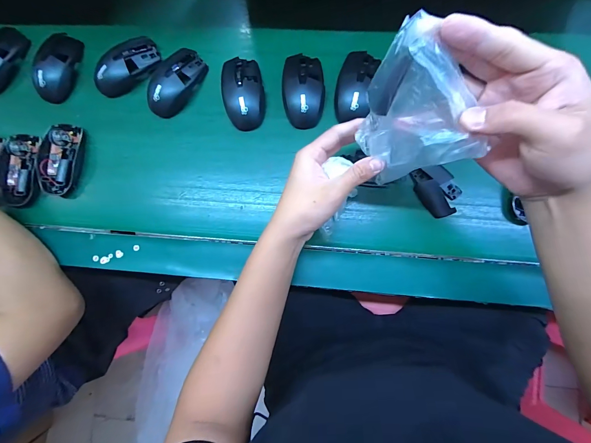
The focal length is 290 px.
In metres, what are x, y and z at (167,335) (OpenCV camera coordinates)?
(-0.356, 0.317, 0.806)

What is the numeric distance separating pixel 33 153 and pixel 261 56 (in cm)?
36.1

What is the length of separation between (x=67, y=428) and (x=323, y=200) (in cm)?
145.2

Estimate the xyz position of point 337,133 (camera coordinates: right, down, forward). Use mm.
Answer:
(45, -94, 309)

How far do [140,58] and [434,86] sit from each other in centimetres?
40.8

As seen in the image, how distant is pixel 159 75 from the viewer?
1.306ft

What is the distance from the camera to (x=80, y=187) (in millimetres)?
422

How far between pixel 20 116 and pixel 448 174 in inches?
24.55

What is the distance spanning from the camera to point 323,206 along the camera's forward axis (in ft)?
0.961

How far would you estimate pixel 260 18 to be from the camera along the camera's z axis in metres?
0.432

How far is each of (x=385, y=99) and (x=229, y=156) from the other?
0.251 metres

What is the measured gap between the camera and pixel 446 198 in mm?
382

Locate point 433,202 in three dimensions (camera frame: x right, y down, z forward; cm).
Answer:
(17.9, -2.5, 37.7)

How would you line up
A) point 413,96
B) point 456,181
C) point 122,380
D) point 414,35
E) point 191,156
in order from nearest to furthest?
point 414,35 < point 413,96 < point 456,181 < point 191,156 < point 122,380

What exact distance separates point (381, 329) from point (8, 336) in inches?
19.47

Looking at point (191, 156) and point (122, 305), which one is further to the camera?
point (122, 305)

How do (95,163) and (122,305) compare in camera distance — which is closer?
(95,163)

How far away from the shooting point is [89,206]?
0.425m

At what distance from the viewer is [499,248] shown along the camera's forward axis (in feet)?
1.244

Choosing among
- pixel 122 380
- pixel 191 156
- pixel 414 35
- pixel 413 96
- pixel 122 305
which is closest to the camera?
pixel 414 35

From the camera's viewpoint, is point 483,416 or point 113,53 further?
point 113,53

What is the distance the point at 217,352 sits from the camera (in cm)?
31.2

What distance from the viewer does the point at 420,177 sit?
383 mm
